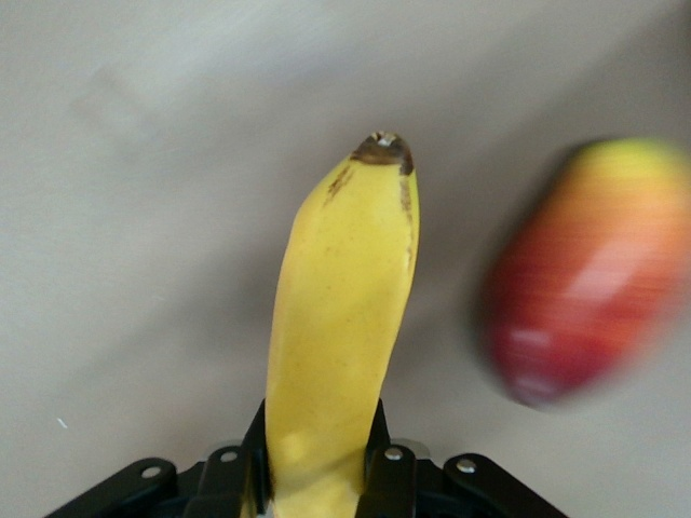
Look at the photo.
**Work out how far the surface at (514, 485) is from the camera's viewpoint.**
10.1 cm

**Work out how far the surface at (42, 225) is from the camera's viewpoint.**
17.8 cm

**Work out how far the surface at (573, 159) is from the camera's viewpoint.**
17.4 cm

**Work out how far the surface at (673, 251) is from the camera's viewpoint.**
15.6 cm

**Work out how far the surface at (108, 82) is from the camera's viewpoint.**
15.9 cm

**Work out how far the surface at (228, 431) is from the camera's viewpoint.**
23.5 cm

